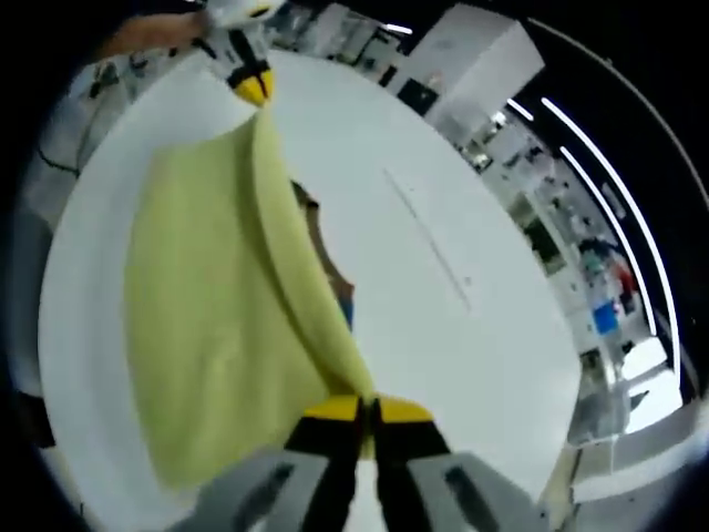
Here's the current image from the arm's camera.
Let me know the depth of the surface at [507, 298]. (in millimetres) Number only.
Answer:
409
Let me know the depth of the surface at [478, 249]. (in millimetres) Number only.
Answer:
435
Let me know the depth of the surface at [531, 362]. (in millimetres) Number only.
Answer:
354
Let me know the depth of the surface at [355, 331]. (in millimetres) Number only.
Answer:
220
